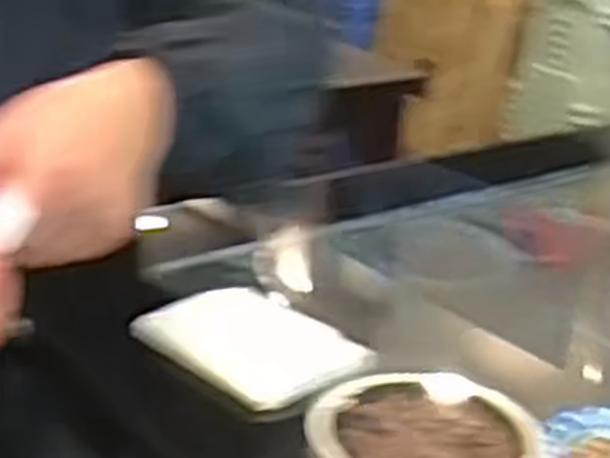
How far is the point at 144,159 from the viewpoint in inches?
26.22

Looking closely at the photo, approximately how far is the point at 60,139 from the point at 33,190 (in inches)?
1.34

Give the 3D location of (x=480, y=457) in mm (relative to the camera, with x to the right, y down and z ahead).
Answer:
(86, 111, 548)

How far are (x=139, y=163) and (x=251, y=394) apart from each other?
0.498ft

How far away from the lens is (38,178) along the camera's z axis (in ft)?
2.002

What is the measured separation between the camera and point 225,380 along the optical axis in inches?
26.17

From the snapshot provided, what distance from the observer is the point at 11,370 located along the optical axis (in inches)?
33.46

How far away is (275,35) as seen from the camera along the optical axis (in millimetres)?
777

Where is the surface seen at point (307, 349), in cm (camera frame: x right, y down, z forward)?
(0.1, 7.6, 70.2)

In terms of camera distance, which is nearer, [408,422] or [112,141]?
[408,422]

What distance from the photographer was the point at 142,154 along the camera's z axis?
0.665 m

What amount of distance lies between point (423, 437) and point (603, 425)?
1.864ft

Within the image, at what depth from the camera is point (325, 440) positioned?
0.550 meters

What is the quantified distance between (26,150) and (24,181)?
18mm

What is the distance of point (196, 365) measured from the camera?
0.682m

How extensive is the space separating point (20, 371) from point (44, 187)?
28.2 centimetres

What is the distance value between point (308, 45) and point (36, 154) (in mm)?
269

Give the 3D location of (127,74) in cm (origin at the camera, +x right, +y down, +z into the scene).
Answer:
(-10.3, -9.0, 64.9)

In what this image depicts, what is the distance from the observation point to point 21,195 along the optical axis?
604mm
